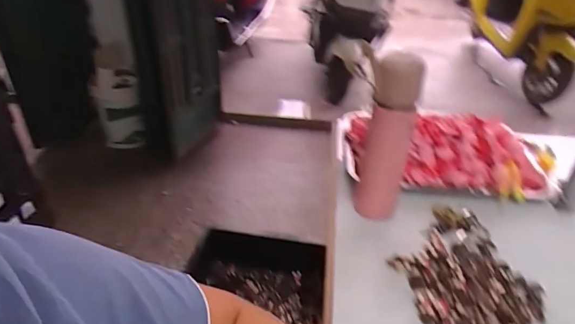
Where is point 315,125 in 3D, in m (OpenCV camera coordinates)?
(0.157, -0.210, 2.334)

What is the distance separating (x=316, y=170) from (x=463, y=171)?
137.7 cm

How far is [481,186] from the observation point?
0.69 meters

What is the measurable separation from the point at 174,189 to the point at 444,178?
1402 millimetres

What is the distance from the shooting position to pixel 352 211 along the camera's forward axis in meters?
0.68

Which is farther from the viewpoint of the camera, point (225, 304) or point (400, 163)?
point (400, 163)

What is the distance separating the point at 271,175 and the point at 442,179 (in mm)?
1369

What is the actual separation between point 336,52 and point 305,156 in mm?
750

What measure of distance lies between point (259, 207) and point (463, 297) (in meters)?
1.45

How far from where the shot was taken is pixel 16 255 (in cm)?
24.1

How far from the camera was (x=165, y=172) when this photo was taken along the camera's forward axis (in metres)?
1.94

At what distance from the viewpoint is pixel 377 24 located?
2.41 metres

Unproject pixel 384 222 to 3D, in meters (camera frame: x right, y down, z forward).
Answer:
(0.153, 0.095, 0.644)

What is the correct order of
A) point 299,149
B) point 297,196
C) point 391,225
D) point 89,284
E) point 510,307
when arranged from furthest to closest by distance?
1. point 299,149
2. point 297,196
3. point 391,225
4. point 510,307
5. point 89,284

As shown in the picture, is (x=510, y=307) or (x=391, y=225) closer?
(x=510, y=307)

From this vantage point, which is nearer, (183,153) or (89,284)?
(89,284)

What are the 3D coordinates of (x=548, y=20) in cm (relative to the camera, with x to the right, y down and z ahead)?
(142.3, -77.2, 224.1)

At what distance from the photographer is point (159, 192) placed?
1862 millimetres

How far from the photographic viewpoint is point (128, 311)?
0.30 meters

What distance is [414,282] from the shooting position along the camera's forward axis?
0.55 metres

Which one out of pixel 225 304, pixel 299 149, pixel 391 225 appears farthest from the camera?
pixel 299 149

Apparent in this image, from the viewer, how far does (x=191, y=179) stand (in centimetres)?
189.2

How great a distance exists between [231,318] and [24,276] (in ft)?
0.69
